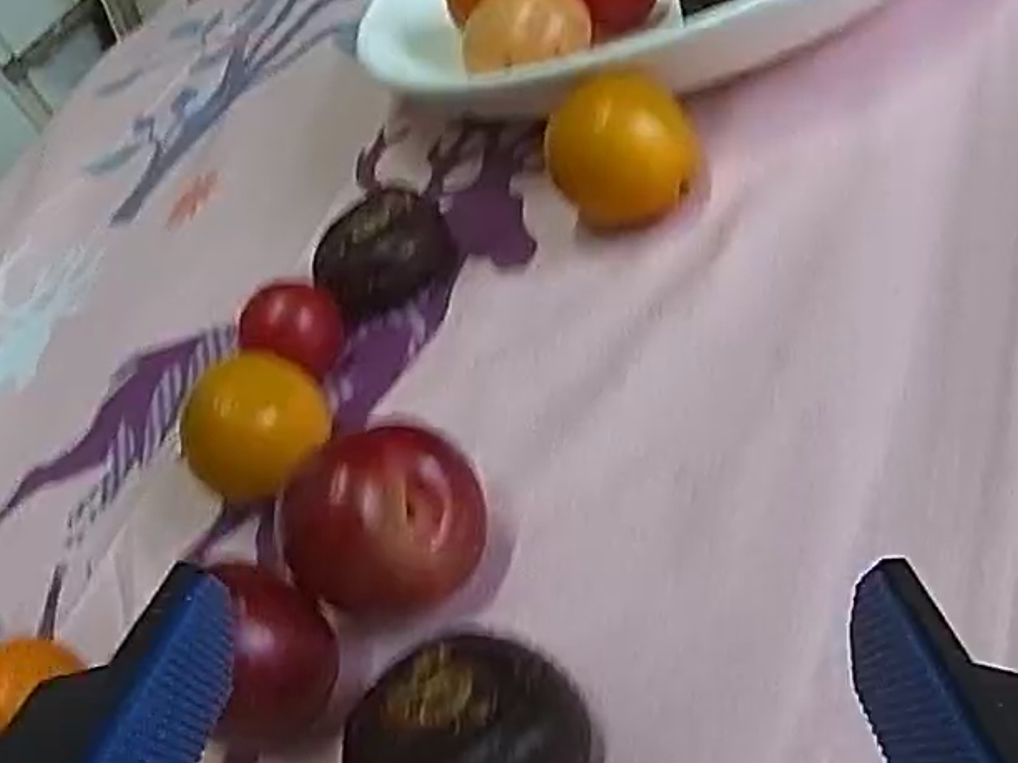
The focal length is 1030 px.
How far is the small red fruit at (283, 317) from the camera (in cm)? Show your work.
Actual size ≈ 2.9 cm
Edge pixels: (246, 303), (344, 342)
Size in the image = √((344 − 246)² + (342 − 303)²) = 105 px
Depth = focal length × actual size / size in the image = 1030 × 2.9 / 105 = 28.4 cm
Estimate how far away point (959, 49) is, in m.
0.255
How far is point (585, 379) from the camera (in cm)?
23.1
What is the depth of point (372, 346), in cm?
27.8
